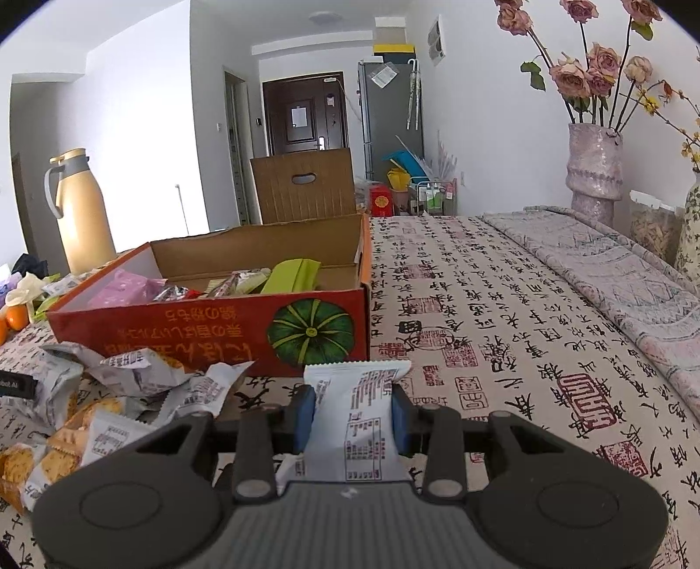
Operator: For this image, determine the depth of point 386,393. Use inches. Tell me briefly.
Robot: In camera coordinates, point 386,393 has a depth of 4.9 in.
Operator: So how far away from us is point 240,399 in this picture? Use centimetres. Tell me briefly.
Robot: Point 240,399 appears at a camera distance of 21.8 cm.
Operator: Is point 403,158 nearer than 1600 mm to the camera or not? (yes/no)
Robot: No.
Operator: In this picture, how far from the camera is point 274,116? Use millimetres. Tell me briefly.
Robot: From where the picture was taken, point 274,116 is about 4006 mm away.
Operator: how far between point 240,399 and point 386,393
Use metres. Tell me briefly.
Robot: Measured in 3D, the distance from point 240,399 to point 386,393 is 0.135 m.
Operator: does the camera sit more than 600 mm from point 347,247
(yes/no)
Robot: No.
